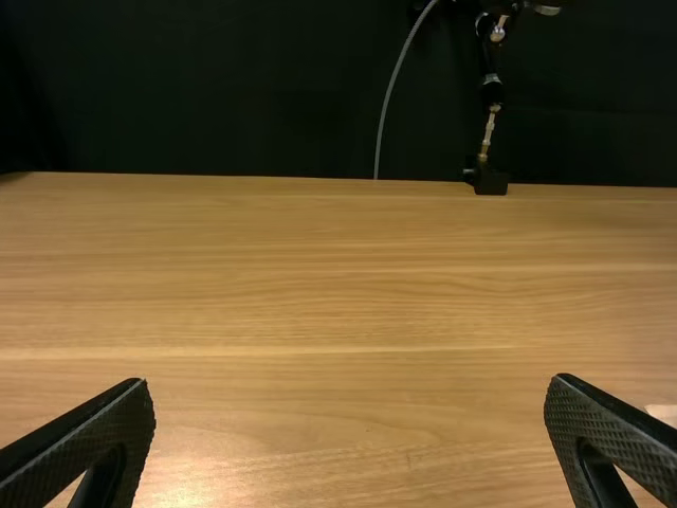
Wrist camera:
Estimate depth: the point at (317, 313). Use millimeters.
346
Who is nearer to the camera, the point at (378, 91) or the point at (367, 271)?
point at (367, 271)
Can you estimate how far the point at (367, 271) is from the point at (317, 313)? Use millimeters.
81
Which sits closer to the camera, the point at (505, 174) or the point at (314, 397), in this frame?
point at (314, 397)
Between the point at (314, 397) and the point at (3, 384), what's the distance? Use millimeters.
201
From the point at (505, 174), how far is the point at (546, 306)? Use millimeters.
265
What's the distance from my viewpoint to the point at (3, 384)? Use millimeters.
265
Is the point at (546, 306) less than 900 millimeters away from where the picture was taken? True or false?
true
